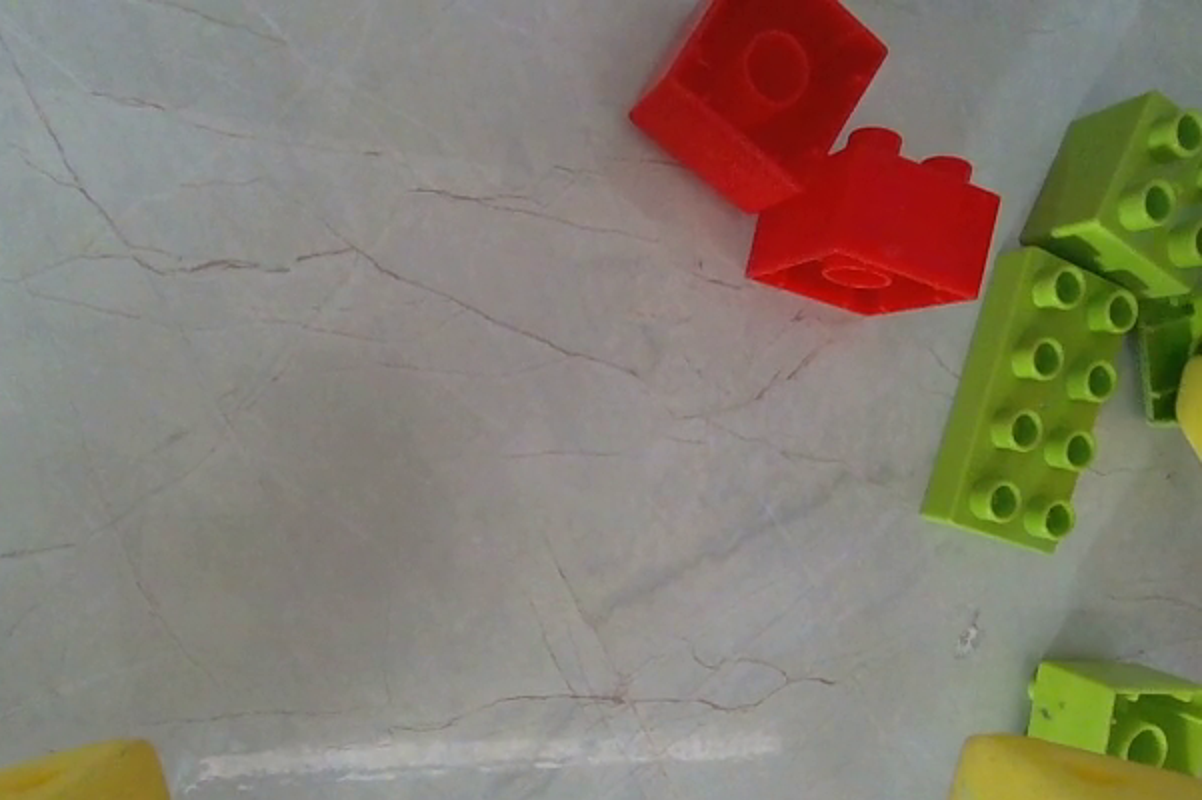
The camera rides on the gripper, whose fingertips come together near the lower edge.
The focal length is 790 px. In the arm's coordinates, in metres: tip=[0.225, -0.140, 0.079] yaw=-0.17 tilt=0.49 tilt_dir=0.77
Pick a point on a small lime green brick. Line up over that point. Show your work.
Small lime green brick: at (1129, 711)
Going straight down, the gripper lands at: (458, 643)
Offset right in the picture ≈ 0.151 m
Offset up in the picture ≈ -0.025 m
Picture right, in the arm's axes = (cos(yaw), sin(yaw)) = (cos(-0.17), sin(-0.17)) = (0.986, -0.169)
Picture up, in the arm's axes = (-sin(yaw), cos(yaw)) = (0.169, 0.986)
Move = offset right × picture right + offset up × picture up = 0.151 × (0.986, -0.169) + (-0.025) × (0.169, 0.986) = (0.145, -0.050) m
New position = tip + move = (0.225, -0.140) + (0.145, -0.050) = (0.370, -0.190) m
Length of the move = √(0.145² + (-0.050)²) = 0.153 m
Lined up before the move (within 0.02 m)? 0.153 ≥ 0.02, so no
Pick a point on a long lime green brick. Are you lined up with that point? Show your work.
Long lime green brick: at (1039, 375)
Going straight down, the gripper lands at: (458, 643)
Offset right in the picture ≈ 0.123 m
Offset up in the picture ≈ 0.053 m
Picture right, in the arm's axes = (cos(yaw), sin(yaw)) = (cos(-0.17), sin(-0.17)) = (0.986, -0.169)
Picture up, in the arm's axes = (-sin(yaw), cos(yaw)) = (0.169, 0.986)
Move = offset right × picture right + offset up × picture up = 0.123 × (0.986, -0.169) + 0.053 × (0.169, 0.986) = (0.130, 0.031) m
New position = tip + move = (0.225, -0.140) + (0.130, 0.031) = (0.355, -0.109) m
Length of the move = √(0.130² + 0.031²) = 0.134 m
Lined up (within 0.02 m)? 0.134 ≥ 0.02, so no
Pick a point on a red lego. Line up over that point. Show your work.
Red lego: at (765, 81)
Going straight down, the gripper lands at: (458, 643)
Offset right in the picture ≈ 0.051 m
Offset up in the picture ≈ 0.102 m
Picture right, in the arm's axes = (cos(yaw), sin(yaw)) = (cos(-0.17), sin(-0.17)) = (0.986, -0.169)
Picture up, in the arm's axes = (-sin(yaw), cos(yaw)) = (0.169, 0.986)
Move = offset right × picture right + offset up × picture up = 0.051 × (0.986, -0.169) + 0.102 × (0.169, 0.986) = (0.068, 0.092) m
New position = tip + move = (0.225, -0.140) + (0.068, 0.092) = (0.293, -0.048) m
Length of the move = √(0.068² + 0.092²) = 0.114 m
Lined up before the move (within 0.02 m)? 0.114 ≥ 0.02, so no
